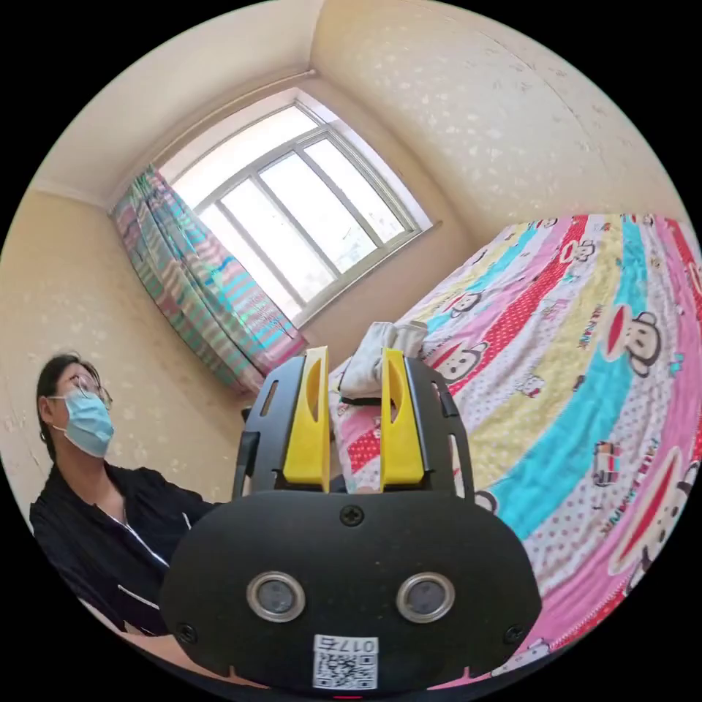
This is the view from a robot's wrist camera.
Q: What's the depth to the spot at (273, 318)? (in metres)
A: 1.385 m.
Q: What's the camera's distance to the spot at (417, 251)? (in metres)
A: 1.502 m.
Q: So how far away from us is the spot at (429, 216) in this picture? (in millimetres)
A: 1451 mm.
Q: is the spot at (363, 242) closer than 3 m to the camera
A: Yes.
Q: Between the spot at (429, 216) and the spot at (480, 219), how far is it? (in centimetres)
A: 45.1 cm.
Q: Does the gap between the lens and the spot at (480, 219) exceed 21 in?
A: Yes.
